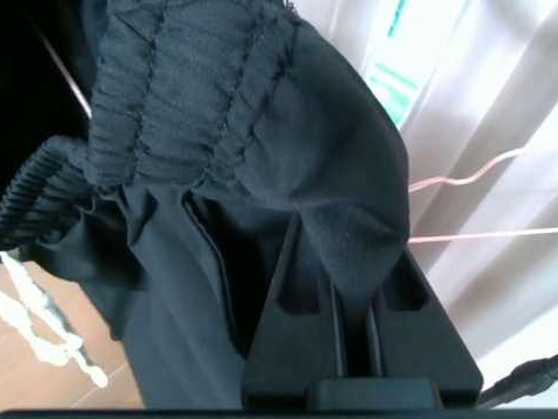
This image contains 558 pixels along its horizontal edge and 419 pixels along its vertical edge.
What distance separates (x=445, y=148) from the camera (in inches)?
23.05

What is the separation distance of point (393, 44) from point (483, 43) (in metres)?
0.13

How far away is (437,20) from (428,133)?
0.17 m

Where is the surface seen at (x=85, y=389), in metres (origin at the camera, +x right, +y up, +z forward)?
(-0.546, -0.510, 1.081)

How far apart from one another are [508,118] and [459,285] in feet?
1.22

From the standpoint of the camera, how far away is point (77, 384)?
108.2 centimetres

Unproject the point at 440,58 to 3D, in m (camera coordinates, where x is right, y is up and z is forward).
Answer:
(0.230, 0.215, 0.512)

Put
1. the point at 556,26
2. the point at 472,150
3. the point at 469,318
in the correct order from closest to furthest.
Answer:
the point at 556,26
the point at 472,150
the point at 469,318

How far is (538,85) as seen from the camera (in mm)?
434

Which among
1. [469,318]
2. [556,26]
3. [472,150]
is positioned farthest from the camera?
[469,318]

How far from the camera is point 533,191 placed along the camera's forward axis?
1.613 feet

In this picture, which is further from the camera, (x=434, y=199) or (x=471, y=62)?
(x=434, y=199)

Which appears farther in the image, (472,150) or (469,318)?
(469,318)

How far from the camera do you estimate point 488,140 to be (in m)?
0.52

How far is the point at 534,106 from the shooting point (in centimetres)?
44.3

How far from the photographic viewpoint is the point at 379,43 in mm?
568

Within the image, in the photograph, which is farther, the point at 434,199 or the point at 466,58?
the point at 434,199

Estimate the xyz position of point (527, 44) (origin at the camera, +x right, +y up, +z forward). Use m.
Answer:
(0.312, 0.207, 0.439)

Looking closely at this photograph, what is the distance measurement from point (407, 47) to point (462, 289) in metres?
0.48

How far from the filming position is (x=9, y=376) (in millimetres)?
1068

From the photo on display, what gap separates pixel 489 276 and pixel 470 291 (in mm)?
71

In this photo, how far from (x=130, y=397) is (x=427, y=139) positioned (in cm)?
106.6

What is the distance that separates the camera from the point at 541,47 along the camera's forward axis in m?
0.42
